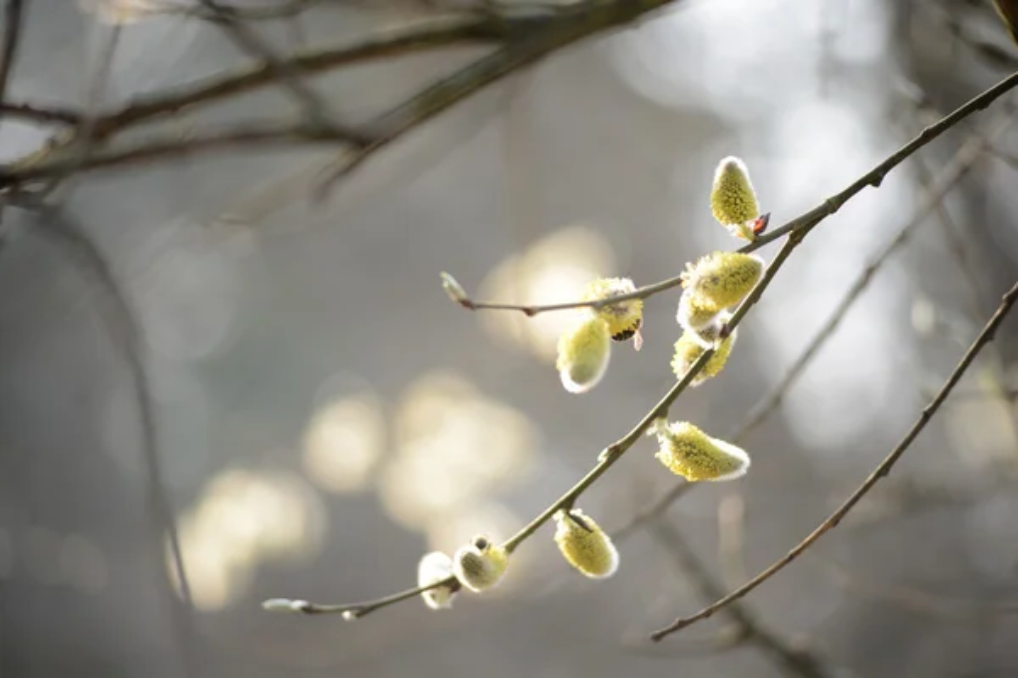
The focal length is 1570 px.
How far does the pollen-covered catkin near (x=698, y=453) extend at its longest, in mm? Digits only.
29
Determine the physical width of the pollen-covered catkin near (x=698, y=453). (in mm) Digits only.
14
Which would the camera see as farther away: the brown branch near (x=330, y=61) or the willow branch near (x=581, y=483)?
brown branch
